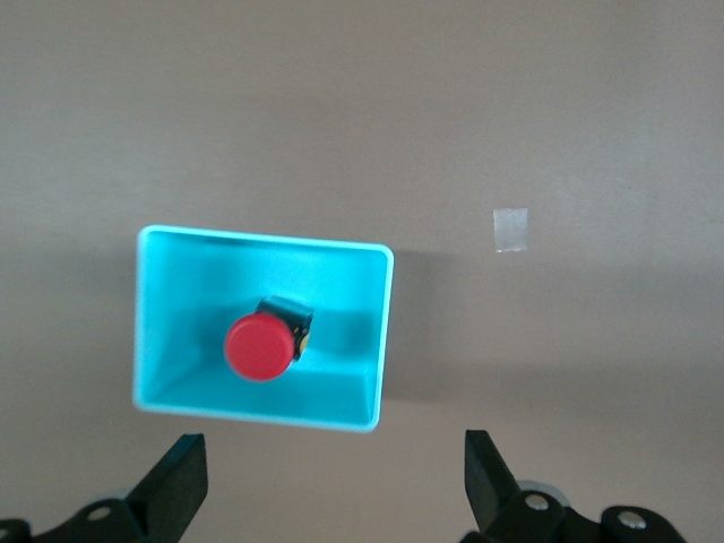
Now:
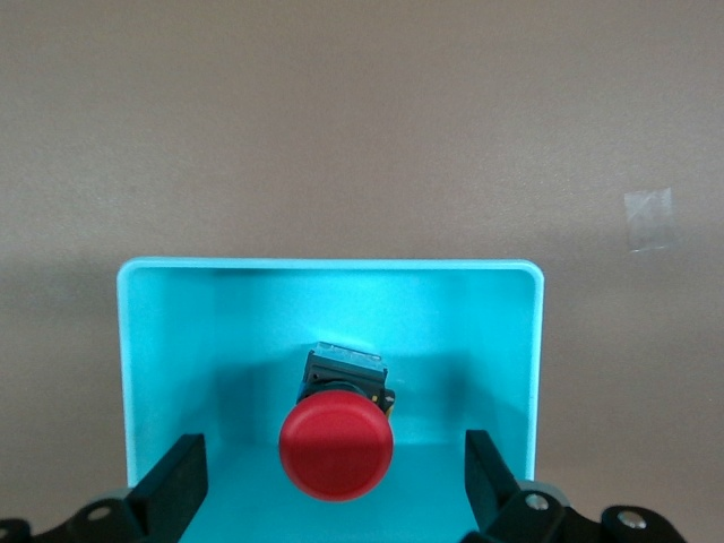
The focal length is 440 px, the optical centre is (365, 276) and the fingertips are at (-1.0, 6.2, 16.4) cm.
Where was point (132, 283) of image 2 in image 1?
[148, 240]
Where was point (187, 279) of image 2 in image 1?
[186, 243]
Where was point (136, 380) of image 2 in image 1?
[145, 302]
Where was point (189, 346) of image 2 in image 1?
[183, 288]
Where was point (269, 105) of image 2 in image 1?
[250, 131]
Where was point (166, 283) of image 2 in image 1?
[171, 243]
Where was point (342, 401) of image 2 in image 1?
[263, 320]
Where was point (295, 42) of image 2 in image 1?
[270, 90]
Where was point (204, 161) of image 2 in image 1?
[204, 165]
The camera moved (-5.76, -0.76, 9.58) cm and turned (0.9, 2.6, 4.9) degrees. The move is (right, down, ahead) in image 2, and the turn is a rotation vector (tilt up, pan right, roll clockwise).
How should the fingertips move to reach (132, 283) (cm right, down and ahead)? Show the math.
Same point in image 1: (148, 240)
Lens distortion: small
Corrected for the turn = (148, 240) rotated by (-0.9, -2.6, -4.9) degrees = (121, 266)
Disparity in y = 266 - 283 = -17 px
Pixels from centre = 266 - 276 = -10 px
Depth = (focal length * move down - pixels from centre * move ahead) / disparity = (440 * (-0.76) - (-10) * 9.58) / (-17) = (-334.4 - (-95.8)) / (-17) = -238.6 / (-17) = 14.0 cm
Right of the camera = (x - centre x) * depth / focal length = (132 - 365) * 14.0 / 440 = -7.4 cm
Down from the camera = (y - centre y) * depth / focal length = (283 - 276) * 14.0 / 440 = 0.2 cm
Offset = (right, down, depth) - fingertips = (-7.4, 0.2, 14.0) - (-1.0, 6.2, 16.4) = (-6.4, -6.0, -2.4) cm
Would closing now pinch that exact spot? no
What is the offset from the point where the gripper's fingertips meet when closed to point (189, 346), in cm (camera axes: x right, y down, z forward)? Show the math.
Same point in image 1: (183, 288)
Lens distortion: small
Corrected for the turn = (183, 288) rotated by (-0.9, -2.6, -4.9) degrees = (161, 312)
Disparity in y = 312 - 346 = -34 px
Pixels from centre = 312 - 276 = 36 px
Depth = (focal length * move down - pixels from centre * move ahead) / disparity = (440 * (-0.76) - 36 * 9.58) / (-34) = (-334.4 - 344.88) / (-34) = -679.28 / (-34) = 20.0 cm
Right of the camera = (x - centre x) * depth / focal length = (189 - 365) * 20.0 / 440 = -8.0 cm
Down from the camera = (y - centre y) * depth / focal length = (346 - 276) * 20.0 / 440 = 3.2 cm
Offset = (right, down, depth) - fingertips = (-8.0, 3.2, 20.0) - (-1.0, 6.2, 16.4) = (-7.0, -3.0, 3.6) cm
Would closing now pinch that exact spot? no
